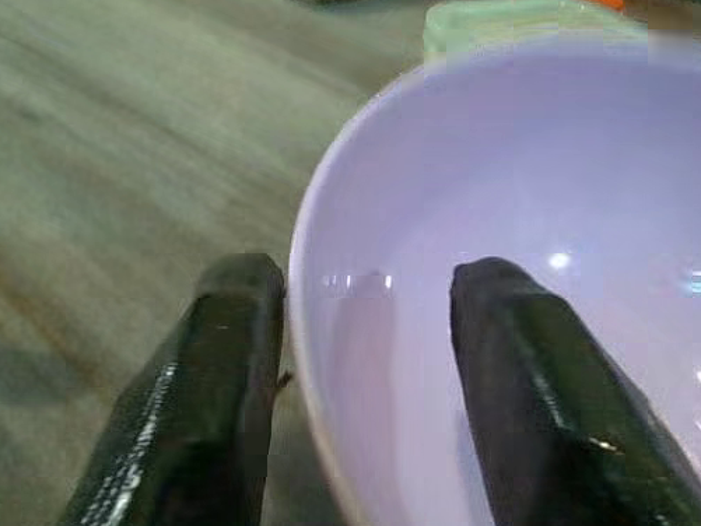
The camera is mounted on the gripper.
Which has the larger depth value, the spot at (x=53, y=393) or the spot at (x=623, y=277)?
A) the spot at (x=53, y=393) B) the spot at (x=623, y=277)
B

Which has the larger depth value, the spot at (x=347, y=77) or the spot at (x=153, y=217)?
A) the spot at (x=153, y=217) B) the spot at (x=347, y=77)
B

Which has the larger depth value, the spot at (x=53, y=483) or the spot at (x=551, y=188)?
A) the spot at (x=53, y=483) B) the spot at (x=551, y=188)
B

How far is the spot at (x=146, y=273) located from the spot at (x=623, y=277)?
A) 132 millimeters B) 64 millimeters
A

Distance of the spot at (x=146, y=273) from the lens?
A) 160 millimeters B) 277 millimeters C) 54 millimeters D) 93 millimeters
A

